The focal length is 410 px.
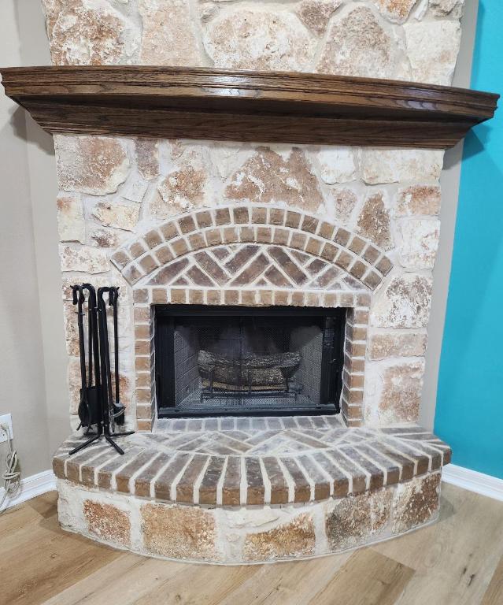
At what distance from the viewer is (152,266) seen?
1631mm

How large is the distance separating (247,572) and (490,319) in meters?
1.42

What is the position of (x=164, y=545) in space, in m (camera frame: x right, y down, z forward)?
(-0.32, 0.88, 1.48)

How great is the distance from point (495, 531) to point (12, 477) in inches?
78.6

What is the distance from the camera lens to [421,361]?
1.80 metres

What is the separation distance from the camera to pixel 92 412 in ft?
5.43

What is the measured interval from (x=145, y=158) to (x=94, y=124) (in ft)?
0.68

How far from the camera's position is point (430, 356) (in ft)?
6.39

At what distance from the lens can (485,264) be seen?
1781mm

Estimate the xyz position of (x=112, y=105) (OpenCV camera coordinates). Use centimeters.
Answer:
(-48, -69, 143)

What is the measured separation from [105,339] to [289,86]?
1117 millimetres

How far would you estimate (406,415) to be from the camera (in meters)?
1.83

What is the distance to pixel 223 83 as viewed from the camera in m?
1.31

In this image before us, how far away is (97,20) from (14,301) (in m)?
1.10

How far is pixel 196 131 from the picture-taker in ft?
5.04

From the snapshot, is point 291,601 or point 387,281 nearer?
point 291,601

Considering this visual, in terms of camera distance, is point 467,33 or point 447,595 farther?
point 467,33

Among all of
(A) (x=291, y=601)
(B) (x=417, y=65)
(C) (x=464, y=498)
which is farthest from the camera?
(C) (x=464, y=498)

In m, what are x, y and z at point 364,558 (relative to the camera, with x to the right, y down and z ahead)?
(0.42, 0.94, 1.51)

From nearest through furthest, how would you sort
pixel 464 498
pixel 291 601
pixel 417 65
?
1. pixel 291 601
2. pixel 417 65
3. pixel 464 498

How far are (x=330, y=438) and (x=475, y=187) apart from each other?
124 cm

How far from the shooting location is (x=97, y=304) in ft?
5.22

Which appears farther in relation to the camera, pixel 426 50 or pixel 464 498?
pixel 464 498
